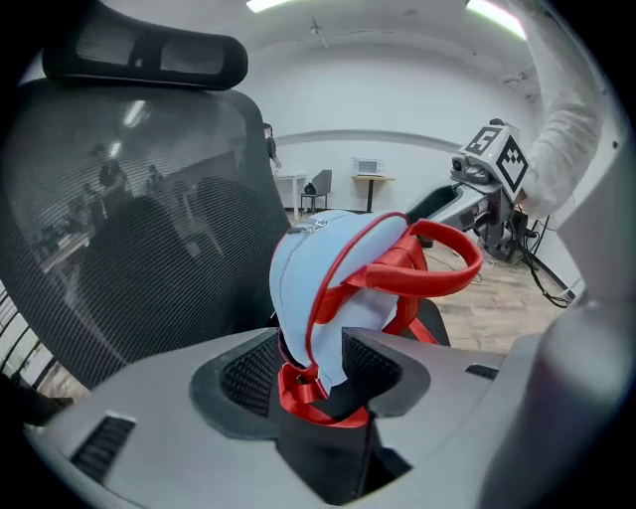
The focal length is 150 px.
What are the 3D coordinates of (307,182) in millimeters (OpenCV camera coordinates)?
(-162, -1407, 2743)

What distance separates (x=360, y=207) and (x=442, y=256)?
5.646 feet

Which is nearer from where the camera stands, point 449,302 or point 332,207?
point 449,302

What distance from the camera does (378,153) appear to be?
2.156 metres

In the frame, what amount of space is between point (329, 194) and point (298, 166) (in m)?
0.801

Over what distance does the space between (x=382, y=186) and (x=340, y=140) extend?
3.570 ft

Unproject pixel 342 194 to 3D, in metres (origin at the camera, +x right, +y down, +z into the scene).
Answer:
(0.499, -1.146, 2.702)

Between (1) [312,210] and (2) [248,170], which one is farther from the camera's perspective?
(1) [312,210]

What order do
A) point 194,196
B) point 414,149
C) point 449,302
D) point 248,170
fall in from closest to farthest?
point 194,196
point 248,170
point 449,302
point 414,149

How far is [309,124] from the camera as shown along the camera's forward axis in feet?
6.925

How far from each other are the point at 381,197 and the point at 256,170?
9.033ft

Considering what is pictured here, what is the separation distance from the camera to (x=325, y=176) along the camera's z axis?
2.248m

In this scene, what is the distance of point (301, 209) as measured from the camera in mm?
3038

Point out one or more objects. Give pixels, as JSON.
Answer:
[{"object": "bag", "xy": [327, 267]}]

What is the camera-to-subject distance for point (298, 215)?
279.4 cm

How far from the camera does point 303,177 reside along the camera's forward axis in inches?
103.54

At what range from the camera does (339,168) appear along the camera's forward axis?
2462 millimetres

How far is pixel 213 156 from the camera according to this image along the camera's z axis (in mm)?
199
